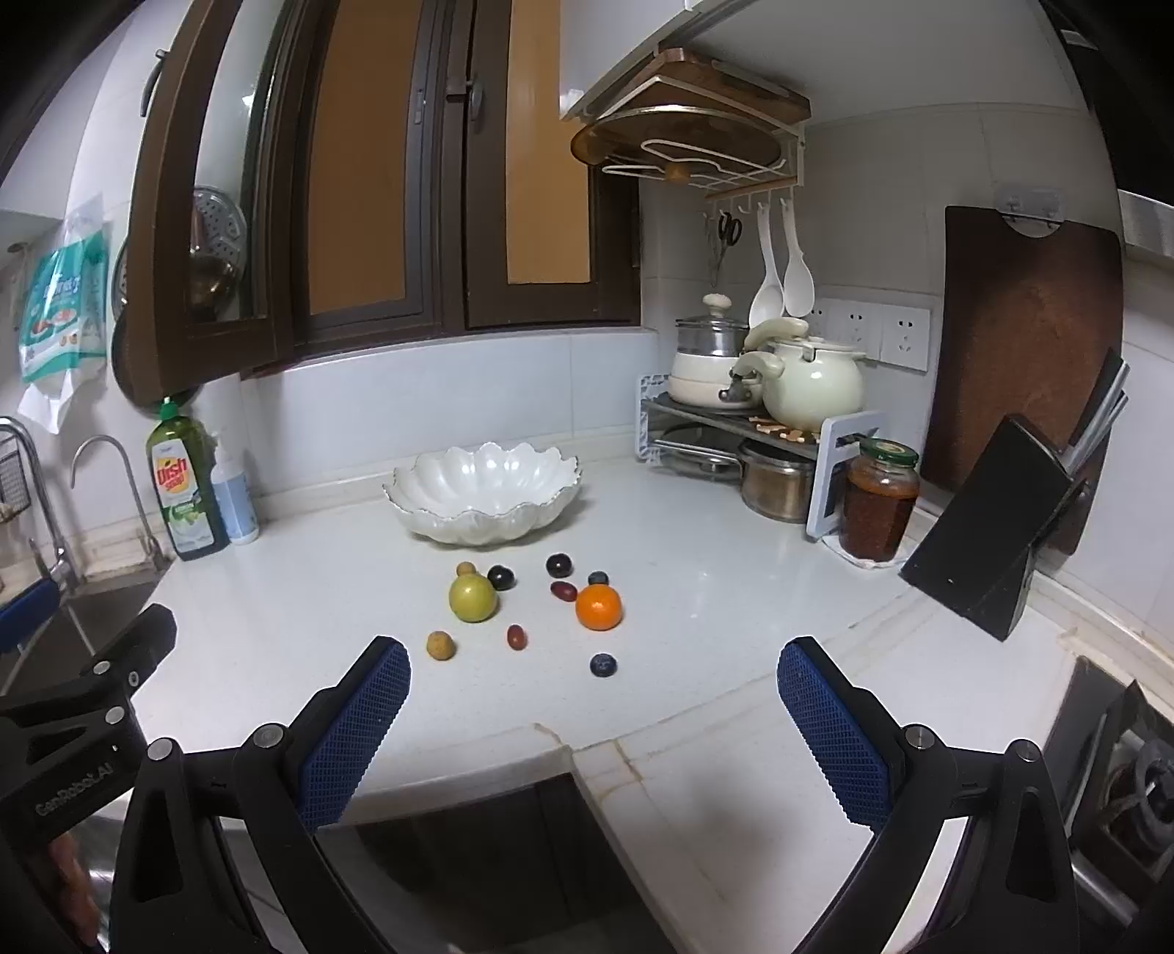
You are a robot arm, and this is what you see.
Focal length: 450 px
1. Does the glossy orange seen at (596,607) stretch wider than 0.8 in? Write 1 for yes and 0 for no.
1
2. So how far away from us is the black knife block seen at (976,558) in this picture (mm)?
366 mm
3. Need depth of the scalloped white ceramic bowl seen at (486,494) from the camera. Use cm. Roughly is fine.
71 cm
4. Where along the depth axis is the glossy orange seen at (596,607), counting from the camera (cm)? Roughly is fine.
41 cm
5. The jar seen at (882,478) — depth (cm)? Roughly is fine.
47 cm
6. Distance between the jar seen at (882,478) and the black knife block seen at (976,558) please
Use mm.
156 mm
